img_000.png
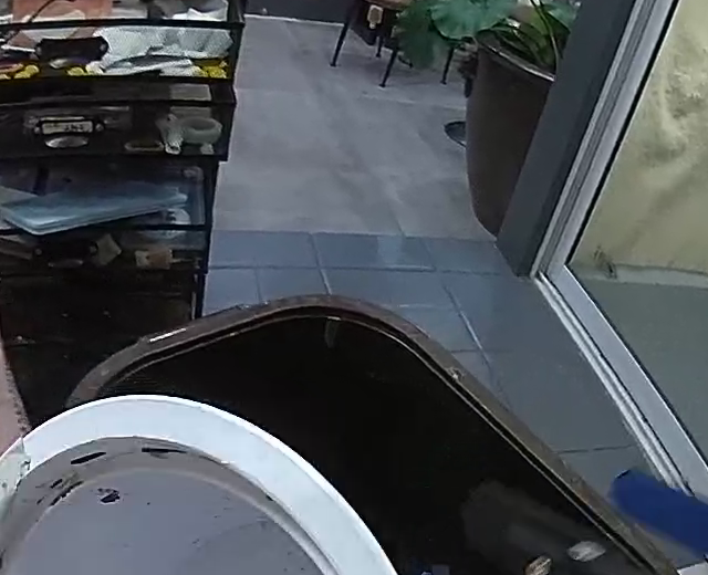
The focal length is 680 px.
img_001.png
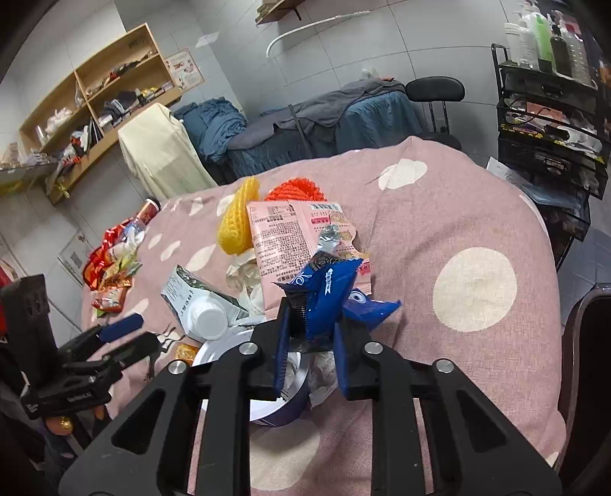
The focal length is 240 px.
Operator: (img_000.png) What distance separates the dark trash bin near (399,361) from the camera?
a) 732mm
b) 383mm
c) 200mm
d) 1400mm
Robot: b
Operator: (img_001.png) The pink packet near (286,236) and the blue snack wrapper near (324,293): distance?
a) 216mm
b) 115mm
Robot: b
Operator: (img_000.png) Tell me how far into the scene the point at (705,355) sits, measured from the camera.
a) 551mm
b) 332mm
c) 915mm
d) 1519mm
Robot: d
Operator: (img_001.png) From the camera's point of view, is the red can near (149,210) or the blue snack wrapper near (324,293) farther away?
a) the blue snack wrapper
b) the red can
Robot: b
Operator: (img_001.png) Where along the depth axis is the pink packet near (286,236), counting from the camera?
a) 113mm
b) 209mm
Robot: b
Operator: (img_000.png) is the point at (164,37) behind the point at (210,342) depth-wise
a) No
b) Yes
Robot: b
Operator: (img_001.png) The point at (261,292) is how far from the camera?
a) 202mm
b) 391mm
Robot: a
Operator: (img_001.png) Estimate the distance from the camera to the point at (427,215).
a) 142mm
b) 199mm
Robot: b
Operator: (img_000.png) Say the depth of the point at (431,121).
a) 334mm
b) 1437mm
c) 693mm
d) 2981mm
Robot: d
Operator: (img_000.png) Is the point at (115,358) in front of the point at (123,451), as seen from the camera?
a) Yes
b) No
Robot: b
